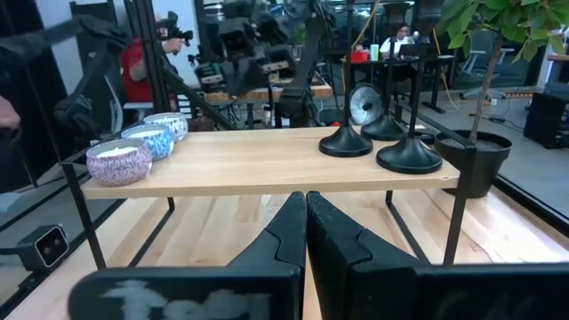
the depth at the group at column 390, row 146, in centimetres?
I'd estimate 34 cm.
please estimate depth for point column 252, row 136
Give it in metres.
Maybe 0.44 m.
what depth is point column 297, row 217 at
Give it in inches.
I'd estimate 3 in.
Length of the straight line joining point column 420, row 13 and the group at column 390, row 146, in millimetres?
Looks like 142 mm.
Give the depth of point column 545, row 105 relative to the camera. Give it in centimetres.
Roughly 297 cm from the viewpoint.
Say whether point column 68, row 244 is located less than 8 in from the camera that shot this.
no
